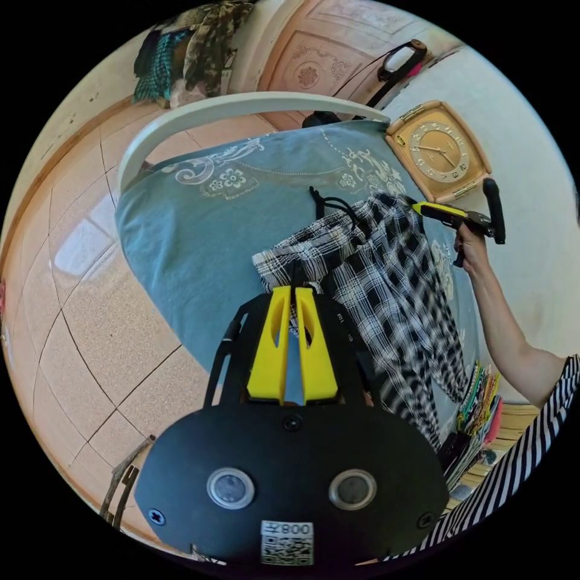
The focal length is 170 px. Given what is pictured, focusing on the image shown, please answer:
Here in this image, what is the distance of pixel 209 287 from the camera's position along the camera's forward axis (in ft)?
0.712

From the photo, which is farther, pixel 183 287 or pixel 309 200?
pixel 309 200

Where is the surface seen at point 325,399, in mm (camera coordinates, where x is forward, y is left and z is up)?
(61, -14, -43)

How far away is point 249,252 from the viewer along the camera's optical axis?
244mm

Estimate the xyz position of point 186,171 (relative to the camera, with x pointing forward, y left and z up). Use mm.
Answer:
(208, 181, 212)

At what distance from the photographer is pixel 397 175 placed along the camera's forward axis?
0.469 metres

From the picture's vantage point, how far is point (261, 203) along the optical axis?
25.9cm

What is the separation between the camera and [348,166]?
363 millimetres

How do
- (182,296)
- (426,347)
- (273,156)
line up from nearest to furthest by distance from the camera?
(182,296) → (273,156) → (426,347)

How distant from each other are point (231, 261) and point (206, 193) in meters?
0.126

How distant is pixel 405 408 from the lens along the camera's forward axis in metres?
0.325

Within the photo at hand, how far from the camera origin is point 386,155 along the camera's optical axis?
46.8 centimetres

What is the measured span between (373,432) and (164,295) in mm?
256

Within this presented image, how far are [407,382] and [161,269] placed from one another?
564 mm

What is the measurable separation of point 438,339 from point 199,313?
2.133 ft

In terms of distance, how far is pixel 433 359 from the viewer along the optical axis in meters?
0.406

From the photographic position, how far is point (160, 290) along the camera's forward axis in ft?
0.624

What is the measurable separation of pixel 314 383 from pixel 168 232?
0.261 m

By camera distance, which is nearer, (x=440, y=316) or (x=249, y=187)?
(x=249, y=187)

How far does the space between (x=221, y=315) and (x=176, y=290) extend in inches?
2.84

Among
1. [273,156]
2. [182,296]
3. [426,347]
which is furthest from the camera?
[426,347]

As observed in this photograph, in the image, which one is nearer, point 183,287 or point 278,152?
point 183,287

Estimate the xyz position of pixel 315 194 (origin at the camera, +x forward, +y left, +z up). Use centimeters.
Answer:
(30.1, -4.6, 20.1)
